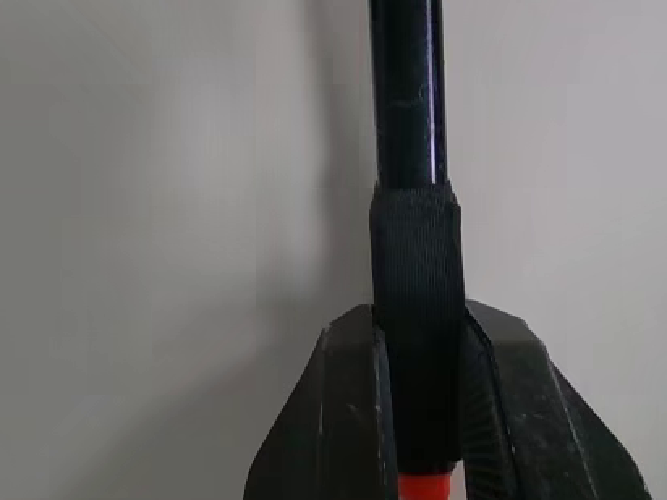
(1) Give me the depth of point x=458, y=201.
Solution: around 9.3cm
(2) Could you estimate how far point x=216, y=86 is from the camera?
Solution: around 9.9cm
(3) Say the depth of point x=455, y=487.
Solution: around 10.2cm
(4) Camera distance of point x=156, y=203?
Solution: around 10.3cm
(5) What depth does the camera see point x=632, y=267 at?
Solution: around 9.4cm
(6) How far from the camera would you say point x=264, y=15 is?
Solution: around 9.6cm
